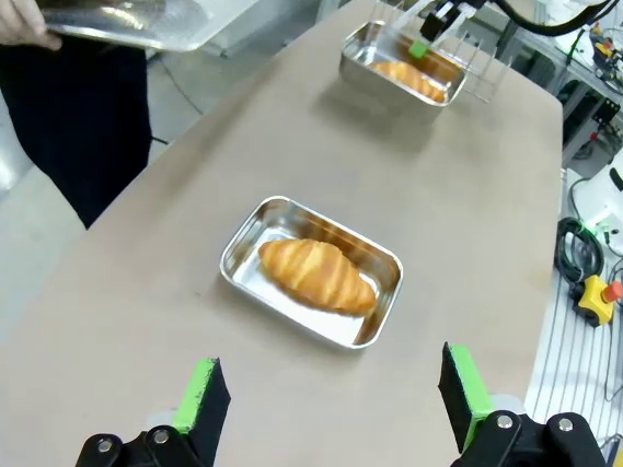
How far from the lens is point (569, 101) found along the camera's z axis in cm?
175.3

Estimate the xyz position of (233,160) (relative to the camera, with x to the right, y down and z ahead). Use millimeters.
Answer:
(-110, -104, 553)

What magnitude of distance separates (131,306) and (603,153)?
3003 millimetres

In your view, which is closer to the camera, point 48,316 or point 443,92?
point 48,316

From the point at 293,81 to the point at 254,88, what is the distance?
74 millimetres

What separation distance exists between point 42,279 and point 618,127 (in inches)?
145.61

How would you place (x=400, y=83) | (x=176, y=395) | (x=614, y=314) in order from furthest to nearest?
(x=614, y=314), (x=400, y=83), (x=176, y=395)

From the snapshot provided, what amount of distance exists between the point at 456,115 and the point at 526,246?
28.9cm

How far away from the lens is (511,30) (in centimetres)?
128.2

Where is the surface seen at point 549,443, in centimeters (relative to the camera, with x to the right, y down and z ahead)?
(6.3, 5.5, 8.2)

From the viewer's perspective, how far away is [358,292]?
445 millimetres

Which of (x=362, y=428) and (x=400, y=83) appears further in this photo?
(x=400, y=83)

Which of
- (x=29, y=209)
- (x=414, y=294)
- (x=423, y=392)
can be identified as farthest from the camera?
(x=29, y=209)

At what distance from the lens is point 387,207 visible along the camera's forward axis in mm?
557

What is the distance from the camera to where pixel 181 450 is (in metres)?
0.086

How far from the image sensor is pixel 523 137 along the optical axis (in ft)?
2.382

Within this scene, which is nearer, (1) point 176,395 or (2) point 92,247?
(1) point 176,395

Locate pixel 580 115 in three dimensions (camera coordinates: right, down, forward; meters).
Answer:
(1.491, -0.674, 1.795)

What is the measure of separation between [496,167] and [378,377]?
44.3cm

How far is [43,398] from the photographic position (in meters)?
0.340

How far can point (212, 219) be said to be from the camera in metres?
0.497

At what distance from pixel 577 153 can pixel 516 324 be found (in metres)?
2.303

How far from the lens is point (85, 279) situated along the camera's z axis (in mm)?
422
